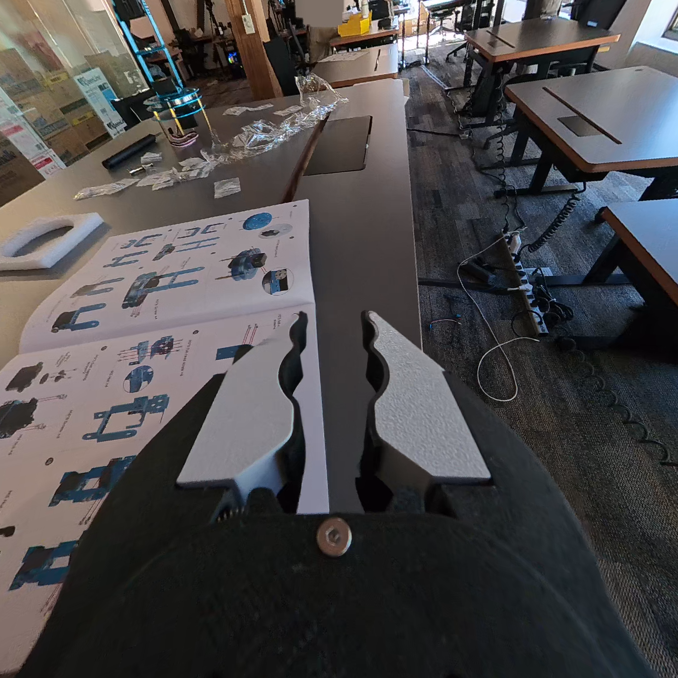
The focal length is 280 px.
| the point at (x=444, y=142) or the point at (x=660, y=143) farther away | point at (x=444, y=142) |
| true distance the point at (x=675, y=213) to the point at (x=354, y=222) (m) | 1.15 |
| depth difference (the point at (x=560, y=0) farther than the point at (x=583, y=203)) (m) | 1.06 |
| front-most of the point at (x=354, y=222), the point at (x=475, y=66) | point at (x=354, y=222) |
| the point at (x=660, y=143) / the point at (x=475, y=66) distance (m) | 4.87 |
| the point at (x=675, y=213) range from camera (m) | 0.86 |
